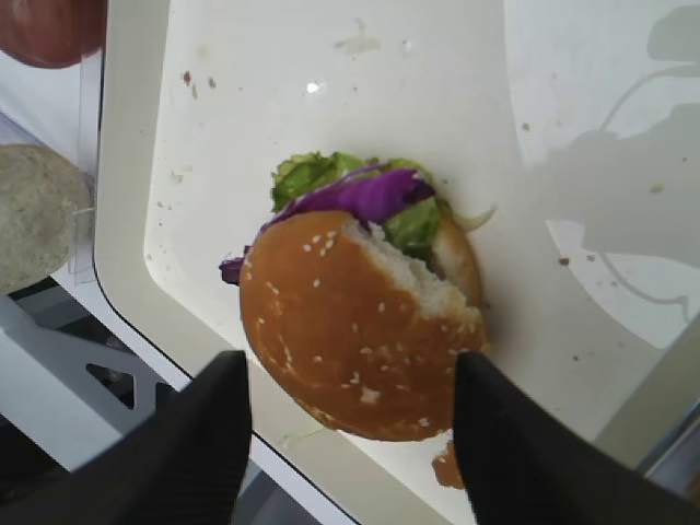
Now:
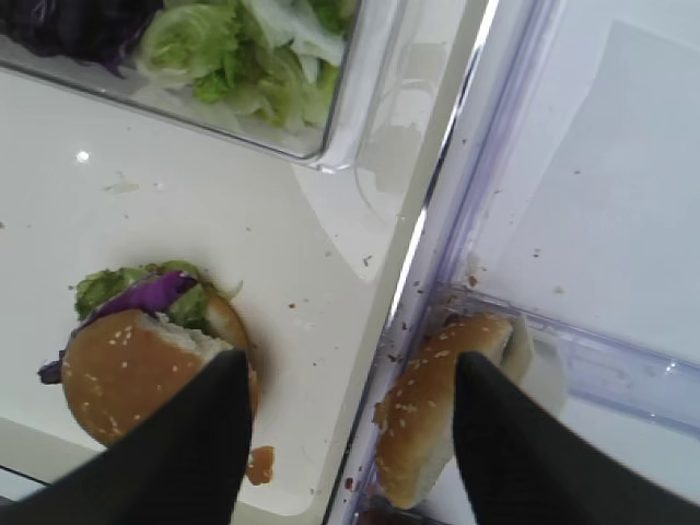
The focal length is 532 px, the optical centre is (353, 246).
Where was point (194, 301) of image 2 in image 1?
[422, 220]
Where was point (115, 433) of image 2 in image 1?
[287, 370]
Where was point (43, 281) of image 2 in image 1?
[245, 162]
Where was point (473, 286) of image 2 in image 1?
out of view
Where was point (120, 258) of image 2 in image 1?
[338, 144]
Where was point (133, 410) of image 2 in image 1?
[316, 348]
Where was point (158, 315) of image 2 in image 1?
[371, 227]
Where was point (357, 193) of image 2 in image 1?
out of view
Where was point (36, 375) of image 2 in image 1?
[219, 270]
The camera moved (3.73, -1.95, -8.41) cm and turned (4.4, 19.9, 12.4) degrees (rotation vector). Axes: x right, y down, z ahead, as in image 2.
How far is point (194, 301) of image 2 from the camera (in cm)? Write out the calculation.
In image 1: (422, 220)
Lens distortion: small
Without the rotation = (422, 220) rotated by (-4.4, -19.9, -12.4) degrees = (233, 267)
Parallax in x = 233 - 194 = 39 px
Pixels from centre = 233 - 353 = -120 px
Depth = (focal length * move right - pixels from centre * move ahead) / parallax = (532 * 3.73 - (-120) * (-8.41)) / 39 = (1984.36 - 1009.2) / 39 = 975.16 / 39 = 25.0 cm
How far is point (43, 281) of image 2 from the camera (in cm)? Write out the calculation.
In image 1: (245, 162)
Lens distortion: small
Without the rotation = (245, 162) rotated by (-4.4, -19.9, -12.4) degrees = (18, 245)
Parallax in y = 245 - 281 = -36 px
Pixels from centre = 245 - 246 = -1 px
Depth = (focal length * move down - pixels from centre * move ahead) / parallax = (532 * (-1.95) - (-1) * (-8.41)) / (-36) = (-1037.4 - 8.41) / (-36) = -1045.81 / (-36) = 29.1 cm
